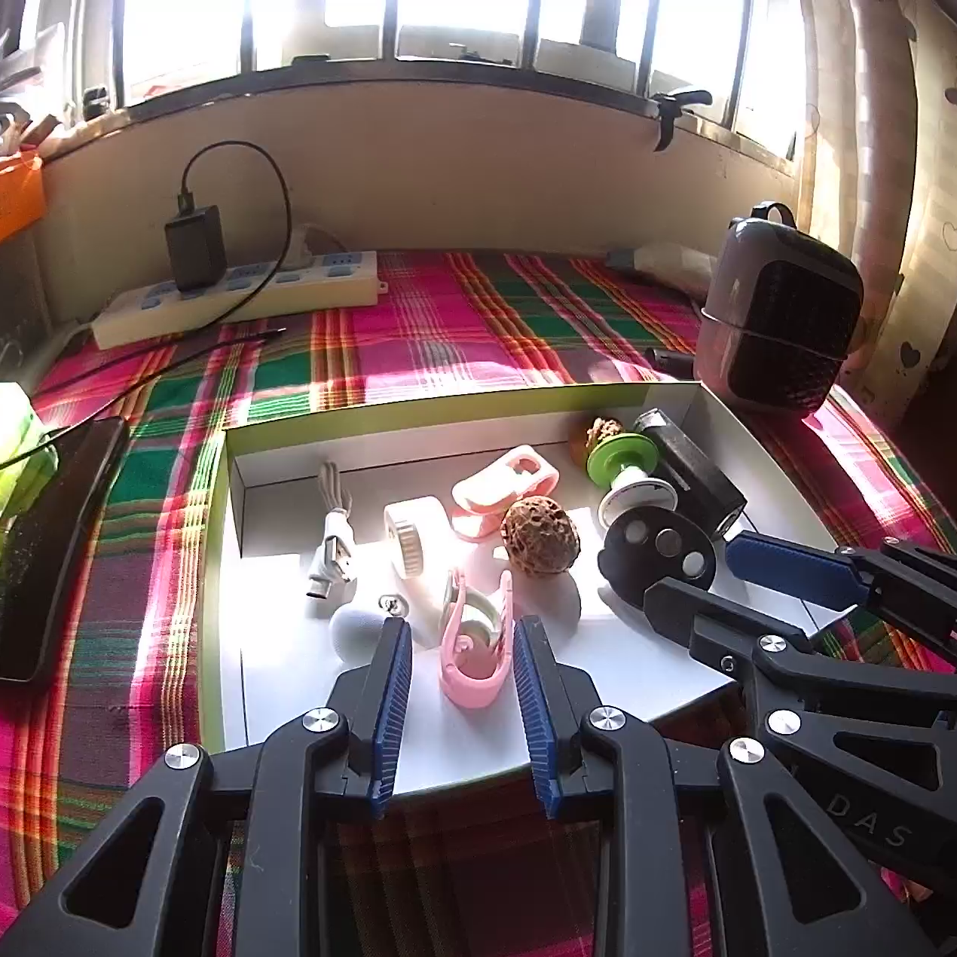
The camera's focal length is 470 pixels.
Q1. If this photo were flipped top-to-bottom, which side of the walnut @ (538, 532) would the power strip be on: right or left?
A1. Left.

Q2. Turn the image upside down: which of the walnut or the power strip would now appear higher?
A2. The walnut.

Q3. Trimming the image from the bottom edge upward, which of the power strip or the walnut stays visible longer?
A3. The power strip.

Q4. If a line-scan sensor read this frame column by column starting from the right edge, which would it capture first, the walnut or the power strip?
A4. The walnut.

